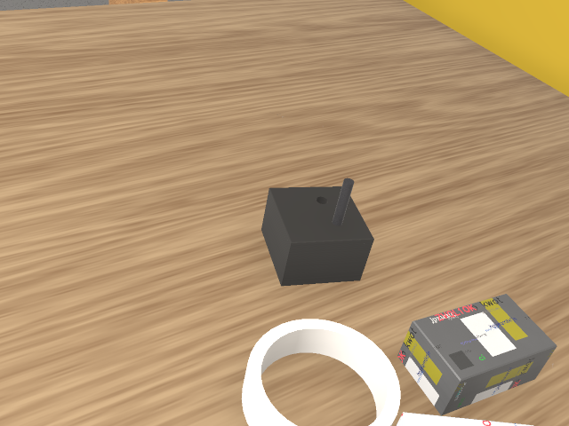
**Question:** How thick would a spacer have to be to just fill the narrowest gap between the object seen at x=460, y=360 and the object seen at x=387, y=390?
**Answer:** ~2.4 centimetres

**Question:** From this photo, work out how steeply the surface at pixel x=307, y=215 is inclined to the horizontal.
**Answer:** ~0°

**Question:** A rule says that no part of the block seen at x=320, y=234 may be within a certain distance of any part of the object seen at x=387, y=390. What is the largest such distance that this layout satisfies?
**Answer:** ~5.3 centimetres

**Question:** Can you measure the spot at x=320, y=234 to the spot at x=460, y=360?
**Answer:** ~12.8 centimetres

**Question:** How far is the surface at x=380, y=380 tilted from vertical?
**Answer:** ~1°

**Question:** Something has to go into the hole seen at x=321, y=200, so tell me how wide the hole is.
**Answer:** ~0.9 centimetres

